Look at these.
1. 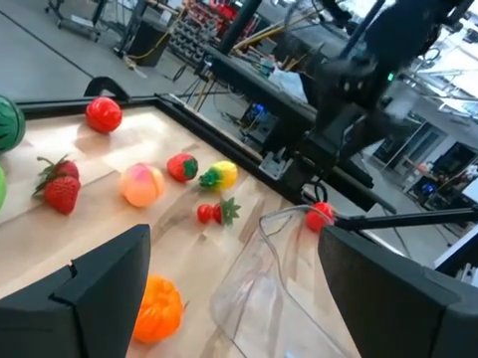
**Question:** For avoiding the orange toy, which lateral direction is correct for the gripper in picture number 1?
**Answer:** right

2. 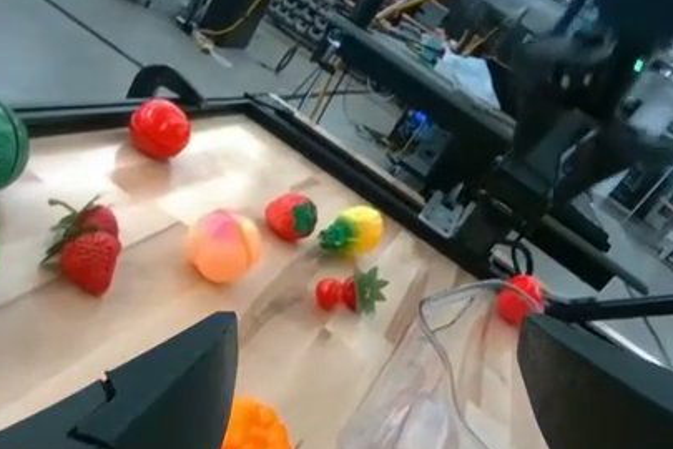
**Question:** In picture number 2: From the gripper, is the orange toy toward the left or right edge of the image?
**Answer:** left

